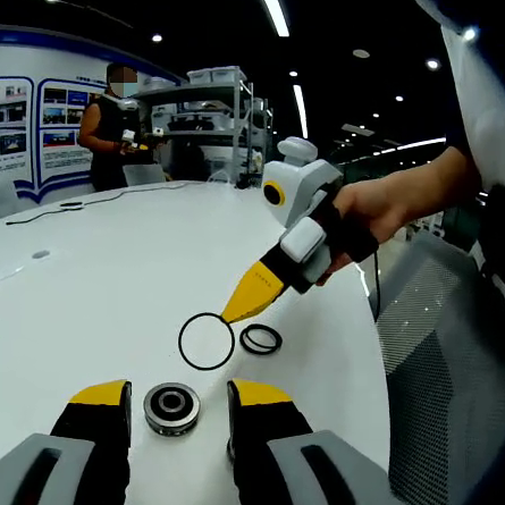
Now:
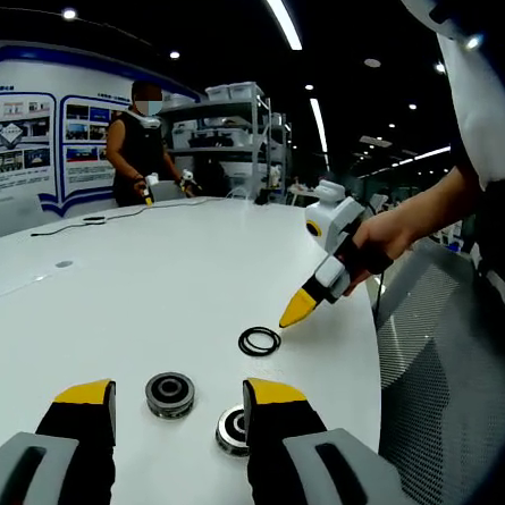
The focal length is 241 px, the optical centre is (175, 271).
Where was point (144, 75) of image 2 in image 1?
[125, 58]
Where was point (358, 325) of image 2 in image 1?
[355, 318]
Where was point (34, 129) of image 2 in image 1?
[11, 114]
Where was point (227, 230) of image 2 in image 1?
[211, 216]
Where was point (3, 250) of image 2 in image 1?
out of view
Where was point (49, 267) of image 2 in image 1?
[25, 258]
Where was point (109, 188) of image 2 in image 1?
[86, 173]
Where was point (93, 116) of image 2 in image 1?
[71, 99]
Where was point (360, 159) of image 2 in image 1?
[341, 146]
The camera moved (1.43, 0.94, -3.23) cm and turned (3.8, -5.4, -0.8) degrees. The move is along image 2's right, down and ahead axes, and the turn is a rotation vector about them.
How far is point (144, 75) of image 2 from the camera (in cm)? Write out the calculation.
Match in image 1: (125, 58)
Lens distortion: too large to triangulate
Depth: about 225.0 cm
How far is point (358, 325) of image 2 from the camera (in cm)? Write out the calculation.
Match in image 1: (355, 318)
Lens distortion: too large to triangulate
Depth: about 27.3 cm
